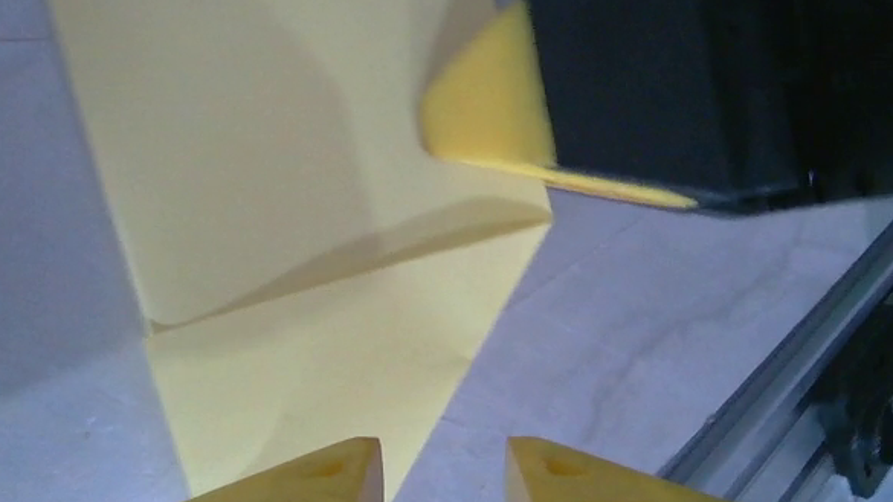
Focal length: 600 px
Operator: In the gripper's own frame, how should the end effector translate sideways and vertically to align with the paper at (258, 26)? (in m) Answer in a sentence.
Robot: It's 0.046 m left and 0.056 m up in the gripper's frame.
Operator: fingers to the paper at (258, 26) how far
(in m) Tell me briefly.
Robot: 0.115 m from the fingertips.
